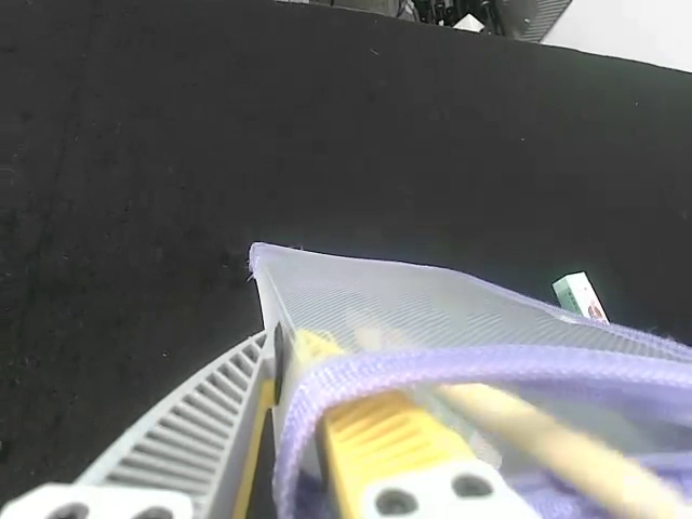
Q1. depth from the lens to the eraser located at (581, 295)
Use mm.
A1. Roughly 307 millimeters.

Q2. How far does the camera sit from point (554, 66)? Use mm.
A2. That's 376 millimeters.

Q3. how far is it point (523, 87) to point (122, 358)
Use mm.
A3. Approximately 326 millimeters.

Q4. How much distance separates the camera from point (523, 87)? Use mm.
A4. The camera is 366 millimeters from point (523, 87).

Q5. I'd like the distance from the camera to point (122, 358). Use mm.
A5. About 253 millimeters.

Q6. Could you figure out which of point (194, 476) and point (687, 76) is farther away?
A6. Point (687, 76), by depth.

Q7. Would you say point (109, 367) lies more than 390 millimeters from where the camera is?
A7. Nope

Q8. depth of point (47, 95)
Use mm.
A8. 296 millimeters from the camera.

